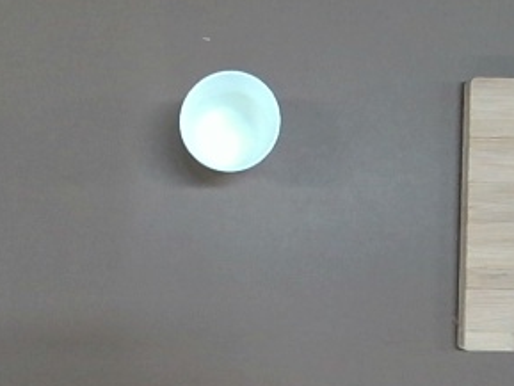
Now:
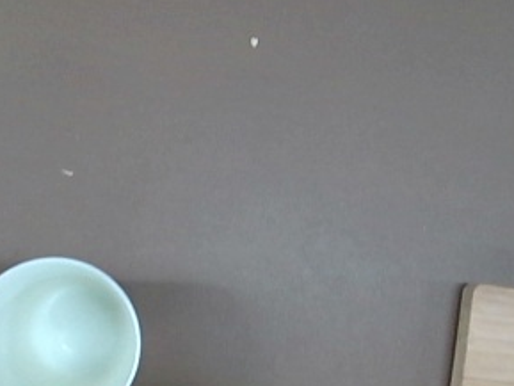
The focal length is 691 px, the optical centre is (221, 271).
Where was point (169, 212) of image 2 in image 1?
[274, 56]
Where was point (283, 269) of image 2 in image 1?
[349, 84]
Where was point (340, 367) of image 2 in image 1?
[391, 142]
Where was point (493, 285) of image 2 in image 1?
[483, 77]
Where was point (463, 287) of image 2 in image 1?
[464, 83]
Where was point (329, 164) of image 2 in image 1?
[371, 14]
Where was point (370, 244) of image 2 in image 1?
[402, 62]
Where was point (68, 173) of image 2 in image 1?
[208, 39]
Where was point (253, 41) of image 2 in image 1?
out of view
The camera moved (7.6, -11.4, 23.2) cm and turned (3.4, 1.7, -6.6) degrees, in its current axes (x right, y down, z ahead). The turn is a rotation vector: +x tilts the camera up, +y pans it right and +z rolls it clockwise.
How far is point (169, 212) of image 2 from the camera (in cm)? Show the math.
Match in image 1: (274, 56)
Lens distortion: small
With the camera's turn undone = (274, 56) rotated by (-3.4, -1.7, 6.6) degrees = (274, 107)
Parallax in x = 274 - 169 = 105 px
Pixels from centre = 274 - 221 = 53 px
Depth = (focal length * move right - pixels from centre * move ahead) / parallax = (691 * 7.6 - 53 * 23.2) / 105 = (5251.6 - 1229.6) / 105 = 4022 / 105 = 38.3 cm
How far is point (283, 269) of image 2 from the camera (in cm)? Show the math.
Match in image 1: (349, 84)
Lens distortion: small
With the camera's turn undone = (349, 84) rotated by (-3.4, -1.7, 6.6) degrees = (344, 143)
Parallax in y = 143 - 269 = -126 px
Pixels from centre = 143 - 271 = -128 px
Depth = (focal length * move down - pixels from centre * move ahead) / parallax = (691 * (-11.4) - (-128) * 23.2) / (-126) = (-7877.4 - (-2969.6)) / (-126) = -4907.8 / (-126) = 39.0 cm
